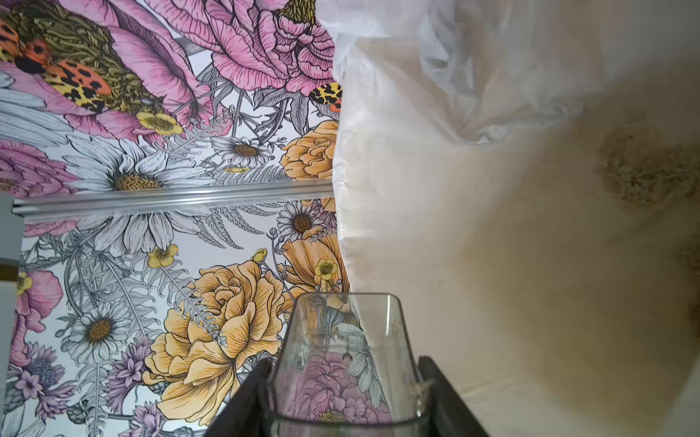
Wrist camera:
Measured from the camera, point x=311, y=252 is 67 centimeters away.
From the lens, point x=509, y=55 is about 15 centimeters away.
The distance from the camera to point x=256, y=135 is 48 centimeters.
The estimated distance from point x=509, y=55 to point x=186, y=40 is 35 centimeters.
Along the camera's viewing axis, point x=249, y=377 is 8 centimeters out.
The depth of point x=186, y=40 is 30 centimeters.
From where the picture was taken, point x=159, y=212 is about 62 centimeters away.
